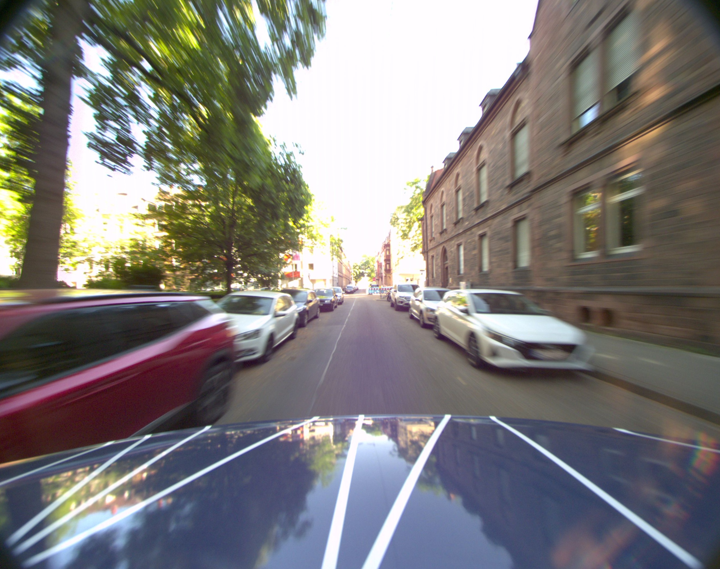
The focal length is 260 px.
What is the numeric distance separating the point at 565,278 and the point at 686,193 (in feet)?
10.6

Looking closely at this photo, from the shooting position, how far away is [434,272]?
23.5m

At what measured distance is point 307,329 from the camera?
1019cm

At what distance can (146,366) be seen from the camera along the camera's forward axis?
223 centimetres

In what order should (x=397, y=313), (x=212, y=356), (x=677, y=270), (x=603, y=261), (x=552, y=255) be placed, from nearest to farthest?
(x=212, y=356), (x=677, y=270), (x=603, y=261), (x=552, y=255), (x=397, y=313)

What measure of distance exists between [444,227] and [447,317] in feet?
51.6

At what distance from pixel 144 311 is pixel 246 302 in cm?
399

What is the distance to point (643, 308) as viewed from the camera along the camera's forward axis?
5.41m

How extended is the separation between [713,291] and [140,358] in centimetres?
834

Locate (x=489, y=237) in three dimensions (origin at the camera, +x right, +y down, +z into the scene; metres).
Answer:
(6.46, -2.31, 12.62)

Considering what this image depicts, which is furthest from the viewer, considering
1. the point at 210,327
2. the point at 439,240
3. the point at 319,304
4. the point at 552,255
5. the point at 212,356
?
the point at 439,240

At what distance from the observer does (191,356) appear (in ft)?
8.83

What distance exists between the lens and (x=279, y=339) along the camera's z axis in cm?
630

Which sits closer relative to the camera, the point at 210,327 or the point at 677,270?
the point at 210,327

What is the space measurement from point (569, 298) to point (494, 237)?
220 inches

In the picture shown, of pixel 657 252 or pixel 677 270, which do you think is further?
pixel 657 252

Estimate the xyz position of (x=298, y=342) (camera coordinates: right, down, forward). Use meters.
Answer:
(-1.92, 1.81, 7.99)

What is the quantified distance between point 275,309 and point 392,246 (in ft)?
168

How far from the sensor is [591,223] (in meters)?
7.49

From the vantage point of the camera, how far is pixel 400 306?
14.6 metres

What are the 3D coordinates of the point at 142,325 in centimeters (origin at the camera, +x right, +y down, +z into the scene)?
(-199, 37, 236)

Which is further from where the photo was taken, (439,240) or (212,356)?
(439,240)

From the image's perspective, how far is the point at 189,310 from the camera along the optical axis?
3.14 meters
